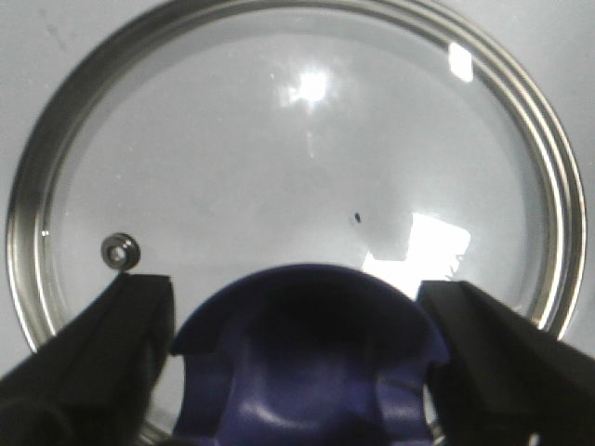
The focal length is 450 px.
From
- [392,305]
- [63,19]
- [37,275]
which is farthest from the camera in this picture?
[37,275]

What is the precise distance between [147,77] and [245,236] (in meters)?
0.056

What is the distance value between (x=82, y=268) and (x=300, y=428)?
0.285 ft

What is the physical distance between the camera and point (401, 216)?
0.146 meters

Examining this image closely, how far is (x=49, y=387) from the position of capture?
0.072 m

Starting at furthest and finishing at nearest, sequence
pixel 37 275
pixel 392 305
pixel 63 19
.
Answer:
pixel 37 275, pixel 63 19, pixel 392 305

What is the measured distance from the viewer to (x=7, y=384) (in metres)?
0.072

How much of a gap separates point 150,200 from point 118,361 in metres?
0.070

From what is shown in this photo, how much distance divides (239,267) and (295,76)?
63mm

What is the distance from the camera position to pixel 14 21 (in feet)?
0.407

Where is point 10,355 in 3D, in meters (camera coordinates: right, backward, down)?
(-0.096, -0.154, 0.051)

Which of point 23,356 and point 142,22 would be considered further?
point 23,356

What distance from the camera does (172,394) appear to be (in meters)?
0.164

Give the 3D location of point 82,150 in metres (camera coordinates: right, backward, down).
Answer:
(-0.064, -0.136, -0.015)

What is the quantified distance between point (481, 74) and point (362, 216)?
55 millimetres

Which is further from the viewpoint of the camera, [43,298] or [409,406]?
[43,298]

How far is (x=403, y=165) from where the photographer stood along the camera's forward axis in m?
0.141

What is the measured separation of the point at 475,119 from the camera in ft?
0.451

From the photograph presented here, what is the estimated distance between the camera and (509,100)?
5.35 inches

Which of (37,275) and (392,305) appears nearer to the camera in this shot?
(392,305)

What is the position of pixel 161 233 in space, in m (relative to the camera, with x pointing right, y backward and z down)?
(-0.043, -0.145, 0.010)

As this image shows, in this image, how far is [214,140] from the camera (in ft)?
0.447

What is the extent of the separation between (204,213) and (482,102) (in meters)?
0.091
